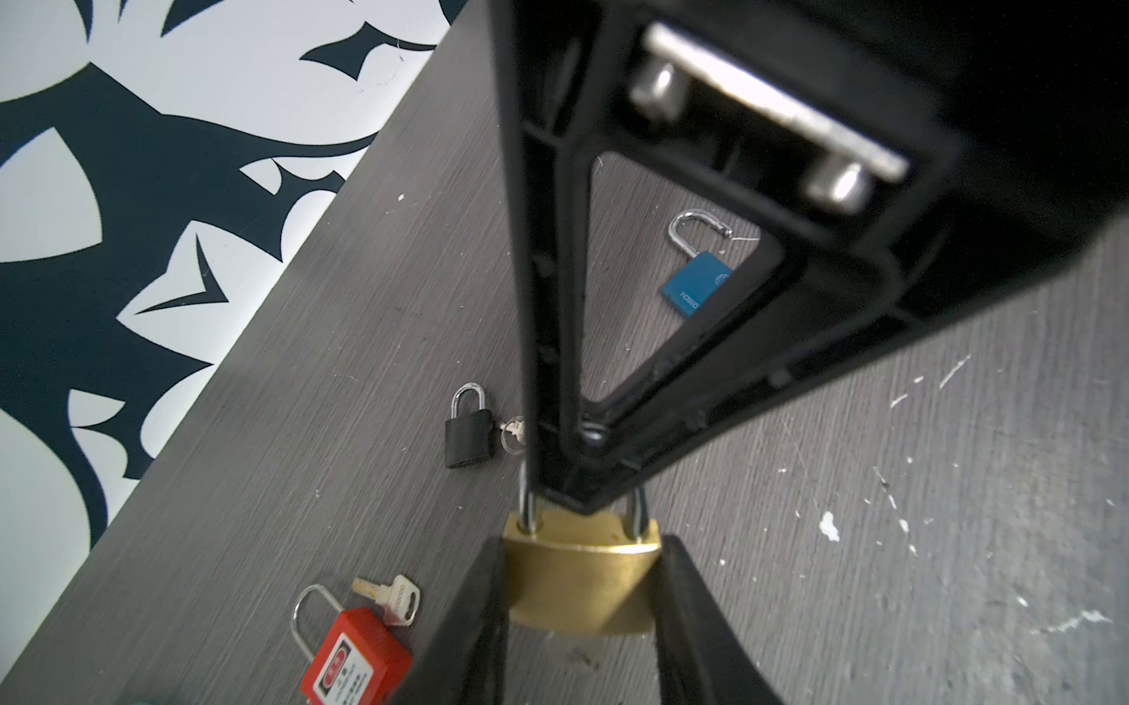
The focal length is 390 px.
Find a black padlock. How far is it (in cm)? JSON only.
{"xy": [468, 434], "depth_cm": 24.9}
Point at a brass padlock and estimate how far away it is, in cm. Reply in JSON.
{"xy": [578, 561], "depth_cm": 8.6}
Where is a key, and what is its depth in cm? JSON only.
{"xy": [397, 596], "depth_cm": 23.3}
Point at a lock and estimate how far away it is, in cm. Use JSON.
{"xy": [358, 667], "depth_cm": 20.5}
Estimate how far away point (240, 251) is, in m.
0.425
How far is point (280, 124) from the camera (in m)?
0.430
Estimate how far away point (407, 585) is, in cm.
23.4
